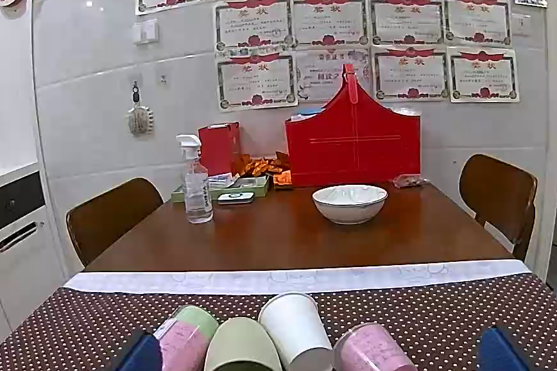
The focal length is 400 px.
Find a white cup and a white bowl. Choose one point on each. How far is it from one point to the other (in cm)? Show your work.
White cup: at (291, 316), depth ≈ 41.7 cm
White bowl: at (351, 207), depth ≈ 82.8 cm
Difference in the image plane ≈ 16.2 cm
Depth difference = 82.8 - 41.7 = 41.1 cm
Total distance = √(difference in the image plane² + depth difference²) = √(16.2² + 41.1²) = 44.2 cm
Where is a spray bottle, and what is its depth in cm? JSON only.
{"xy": [194, 180], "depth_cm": 92.7}
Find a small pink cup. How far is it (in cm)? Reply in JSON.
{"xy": [369, 357], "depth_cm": 35.5}
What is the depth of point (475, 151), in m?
1.390
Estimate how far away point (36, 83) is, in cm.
128.0
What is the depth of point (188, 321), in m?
0.409
